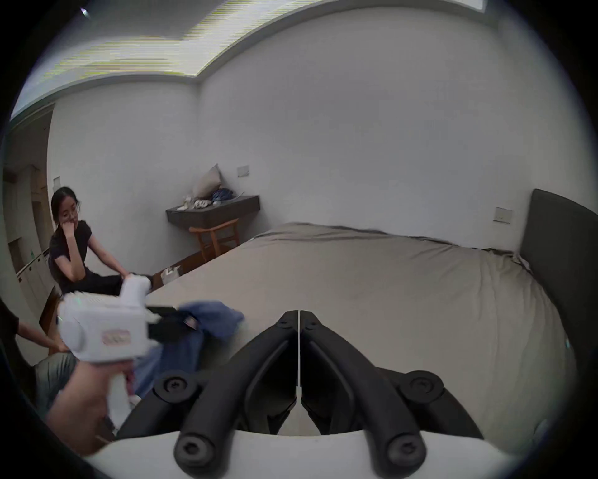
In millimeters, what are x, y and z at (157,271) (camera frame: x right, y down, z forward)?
(-1654, 364, 1631)

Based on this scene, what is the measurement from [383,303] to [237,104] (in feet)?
6.462

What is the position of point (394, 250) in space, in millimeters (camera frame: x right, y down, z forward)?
(539, 61, 908)

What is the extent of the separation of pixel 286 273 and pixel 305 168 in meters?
0.866

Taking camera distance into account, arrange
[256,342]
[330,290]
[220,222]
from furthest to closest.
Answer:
[220,222], [330,290], [256,342]

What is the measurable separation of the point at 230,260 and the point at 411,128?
1357 mm

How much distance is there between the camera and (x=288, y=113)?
46.15 inches

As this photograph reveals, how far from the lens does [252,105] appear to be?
1292 mm

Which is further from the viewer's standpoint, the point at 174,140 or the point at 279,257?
the point at 174,140

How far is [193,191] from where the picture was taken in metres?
1.621

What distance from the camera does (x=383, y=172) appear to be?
1.014m

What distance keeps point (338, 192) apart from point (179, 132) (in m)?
1.960

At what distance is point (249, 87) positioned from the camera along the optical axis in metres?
1.224

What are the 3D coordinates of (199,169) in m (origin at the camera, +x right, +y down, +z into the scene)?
(-1.243, -0.883, 1.890)

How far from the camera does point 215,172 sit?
1684 mm

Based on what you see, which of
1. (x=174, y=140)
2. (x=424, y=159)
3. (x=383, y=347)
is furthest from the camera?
(x=174, y=140)

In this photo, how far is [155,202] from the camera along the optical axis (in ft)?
4.974

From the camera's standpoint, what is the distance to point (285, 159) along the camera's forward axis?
134.4cm

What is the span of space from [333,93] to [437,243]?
1.237 m

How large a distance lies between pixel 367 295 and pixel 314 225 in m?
0.855

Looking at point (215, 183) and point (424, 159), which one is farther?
point (215, 183)

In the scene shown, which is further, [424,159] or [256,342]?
[424,159]

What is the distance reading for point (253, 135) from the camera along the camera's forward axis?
1404mm
